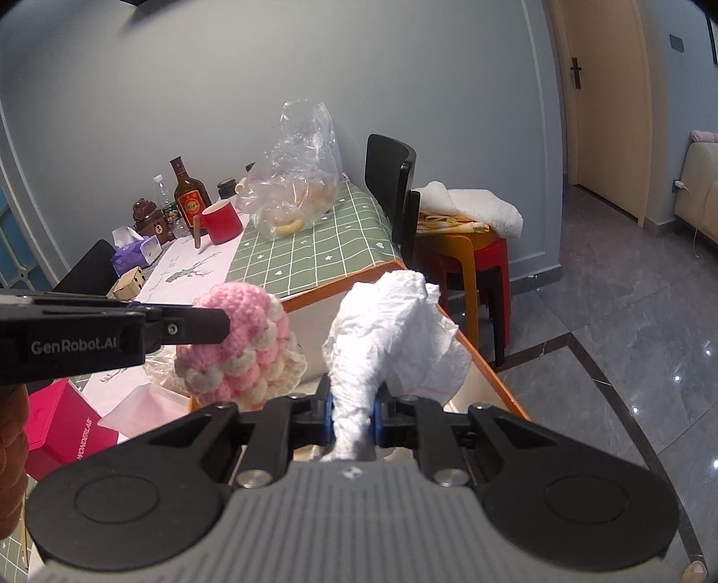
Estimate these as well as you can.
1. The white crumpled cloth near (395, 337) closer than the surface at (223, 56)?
yes
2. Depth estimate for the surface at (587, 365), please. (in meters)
1.06 meters
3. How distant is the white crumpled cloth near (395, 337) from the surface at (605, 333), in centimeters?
145 centimeters
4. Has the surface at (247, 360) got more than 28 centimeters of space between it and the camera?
no
